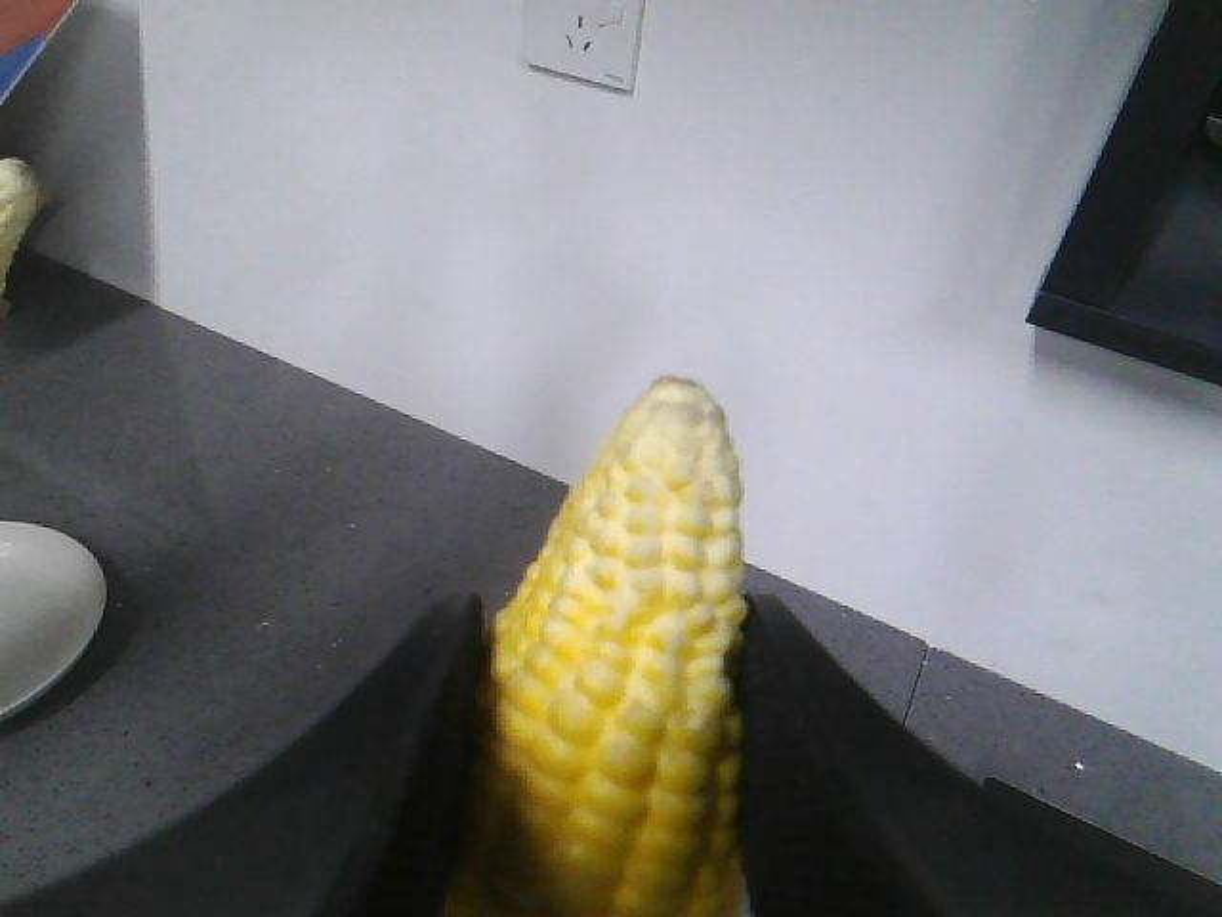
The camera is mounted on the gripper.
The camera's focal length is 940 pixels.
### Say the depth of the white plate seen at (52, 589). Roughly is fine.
about 676mm

